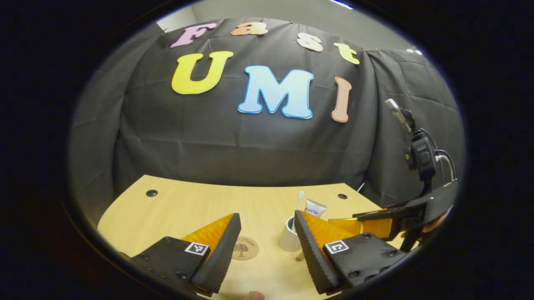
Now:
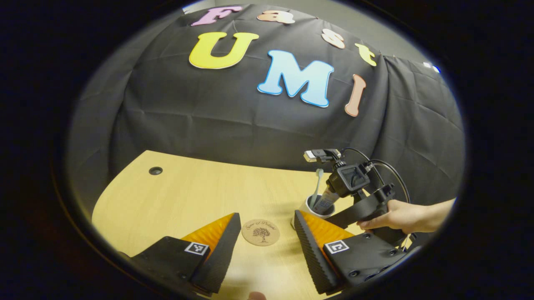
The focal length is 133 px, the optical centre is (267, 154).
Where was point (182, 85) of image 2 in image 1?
[169, 112]
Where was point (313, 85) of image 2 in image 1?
[293, 96]
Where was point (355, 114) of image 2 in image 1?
[345, 119]
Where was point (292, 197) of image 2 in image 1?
[279, 214]
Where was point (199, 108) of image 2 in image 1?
[187, 133]
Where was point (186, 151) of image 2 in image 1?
[180, 174]
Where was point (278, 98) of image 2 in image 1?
[259, 116]
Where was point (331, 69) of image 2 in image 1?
[310, 76]
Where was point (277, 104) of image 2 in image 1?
[259, 123]
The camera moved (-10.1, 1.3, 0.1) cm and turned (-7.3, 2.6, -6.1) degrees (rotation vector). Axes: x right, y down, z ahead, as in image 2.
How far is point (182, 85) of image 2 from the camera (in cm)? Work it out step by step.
Match in image 1: (169, 112)
Lens distortion: too large to triangulate
Depth by eye ≈ 52.1 cm
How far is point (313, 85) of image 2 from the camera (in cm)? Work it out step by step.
Match in image 1: (293, 96)
Lens distortion: too large to triangulate
Depth by eye ≈ 64.9 cm
